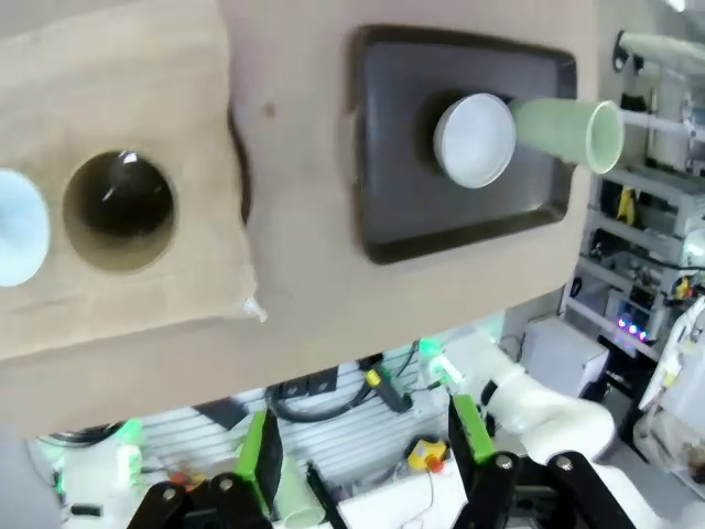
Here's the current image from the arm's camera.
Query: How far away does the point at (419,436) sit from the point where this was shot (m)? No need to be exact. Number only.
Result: 0.98
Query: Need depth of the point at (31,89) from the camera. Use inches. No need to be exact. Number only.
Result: 11
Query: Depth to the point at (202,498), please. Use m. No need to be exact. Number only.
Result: 0.09
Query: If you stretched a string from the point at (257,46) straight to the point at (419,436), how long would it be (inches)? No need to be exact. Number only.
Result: 37
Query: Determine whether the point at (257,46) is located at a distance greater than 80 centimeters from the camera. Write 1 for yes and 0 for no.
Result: 0
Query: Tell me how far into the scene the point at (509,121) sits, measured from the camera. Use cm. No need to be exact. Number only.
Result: 45
